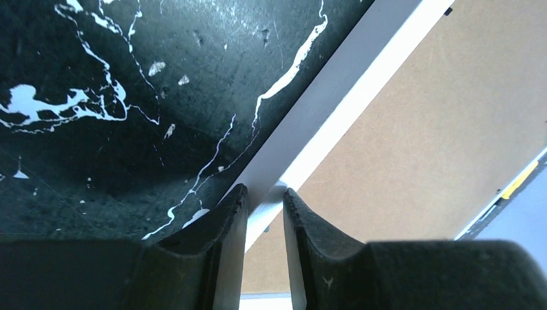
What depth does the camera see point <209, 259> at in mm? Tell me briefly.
The distance from the camera to point <209, 259> is 61 mm.
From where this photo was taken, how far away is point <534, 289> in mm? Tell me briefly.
The z-distance from the camera to point <534, 289> is 30 mm.
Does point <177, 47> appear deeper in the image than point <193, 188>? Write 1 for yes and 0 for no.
0
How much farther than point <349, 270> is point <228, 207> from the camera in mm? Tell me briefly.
The difference in camera distance, point <228, 207> minus point <349, 270>, is 67 mm.
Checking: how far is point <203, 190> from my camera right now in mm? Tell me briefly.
The camera is separated from point <203, 190> by 154 mm.
